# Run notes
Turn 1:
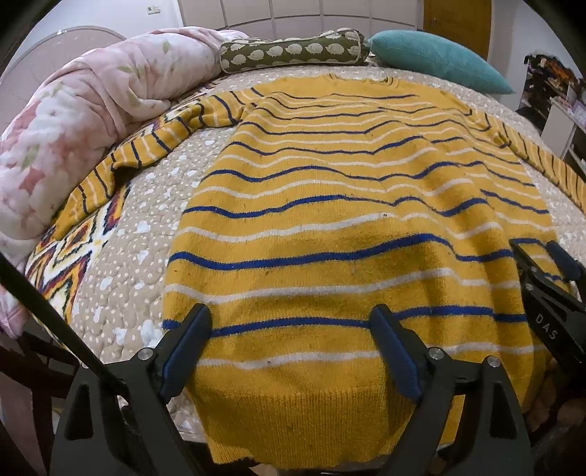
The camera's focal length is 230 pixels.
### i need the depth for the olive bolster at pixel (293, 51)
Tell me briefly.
42.8 cm from the camera.

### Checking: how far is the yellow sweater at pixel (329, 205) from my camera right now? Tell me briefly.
Maybe 14.1 cm.

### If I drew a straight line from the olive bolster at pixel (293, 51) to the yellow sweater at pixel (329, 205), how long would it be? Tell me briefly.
I get 56.1 cm.

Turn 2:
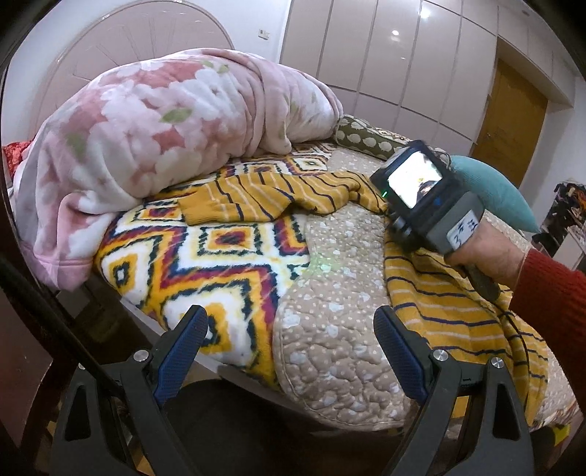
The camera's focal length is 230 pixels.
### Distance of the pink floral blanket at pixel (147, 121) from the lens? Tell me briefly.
24.2 cm from the camera.

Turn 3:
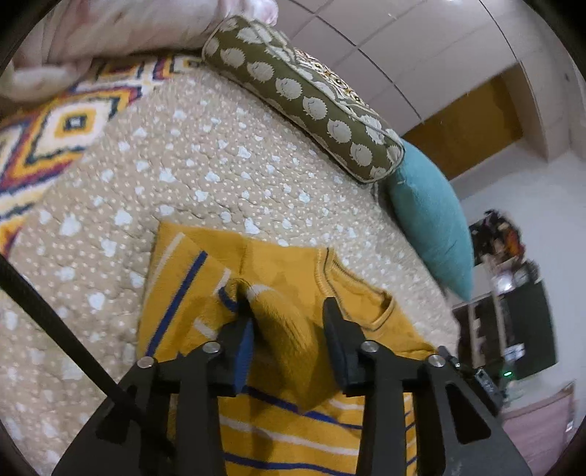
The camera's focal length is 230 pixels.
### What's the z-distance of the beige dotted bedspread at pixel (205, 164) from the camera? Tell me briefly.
Roughly 20.8 cm.

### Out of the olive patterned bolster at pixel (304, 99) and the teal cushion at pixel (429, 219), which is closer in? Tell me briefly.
It looks like the olive patterned bolster is nearer.

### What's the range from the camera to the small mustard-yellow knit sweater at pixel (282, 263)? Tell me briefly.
Approximately 20.6 cm.

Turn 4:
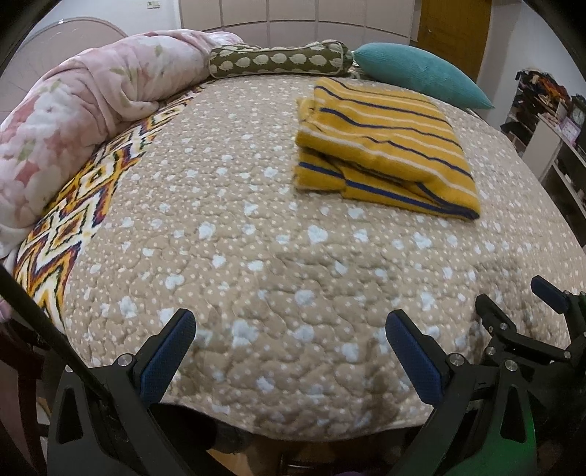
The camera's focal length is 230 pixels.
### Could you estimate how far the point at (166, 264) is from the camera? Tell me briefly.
It's roughly 16.3 cm from the lens.

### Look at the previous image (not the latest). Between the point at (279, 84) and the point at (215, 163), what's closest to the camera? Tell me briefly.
Closer: the point at (215, 163)

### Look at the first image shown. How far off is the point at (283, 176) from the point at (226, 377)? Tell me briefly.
Approximately 14.7 cm.

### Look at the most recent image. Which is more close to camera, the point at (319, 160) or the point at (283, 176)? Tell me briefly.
The point at (319, 160), by the look of it.

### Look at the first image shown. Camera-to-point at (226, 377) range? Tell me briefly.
Roughly 9.0 cm.

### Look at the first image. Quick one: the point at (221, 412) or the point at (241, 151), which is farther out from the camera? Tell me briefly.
The point at (241, 151) sits farther back.

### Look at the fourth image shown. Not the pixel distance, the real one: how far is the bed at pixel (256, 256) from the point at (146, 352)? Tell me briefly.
About 11.5 cm, straight-line.

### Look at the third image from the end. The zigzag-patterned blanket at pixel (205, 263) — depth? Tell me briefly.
Depth: 22.6 cm.

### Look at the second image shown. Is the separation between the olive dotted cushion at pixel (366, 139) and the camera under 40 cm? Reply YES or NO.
NO

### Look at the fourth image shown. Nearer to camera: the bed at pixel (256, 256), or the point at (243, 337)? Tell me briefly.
The point at (243, 337) is nearer.

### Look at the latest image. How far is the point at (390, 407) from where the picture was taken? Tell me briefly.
It's roughly 11.4 cm from the lens.

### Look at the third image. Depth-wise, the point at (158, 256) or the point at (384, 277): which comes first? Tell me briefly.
the point at (158, 256)

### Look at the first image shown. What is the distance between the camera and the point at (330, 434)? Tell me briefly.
7.6 cm.

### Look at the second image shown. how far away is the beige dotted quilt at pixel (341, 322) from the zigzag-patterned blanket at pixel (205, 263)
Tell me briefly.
Around 14.9 cm, point to point.

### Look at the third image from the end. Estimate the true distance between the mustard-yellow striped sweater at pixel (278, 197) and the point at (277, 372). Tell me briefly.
About 24.6 cm, straight-line.

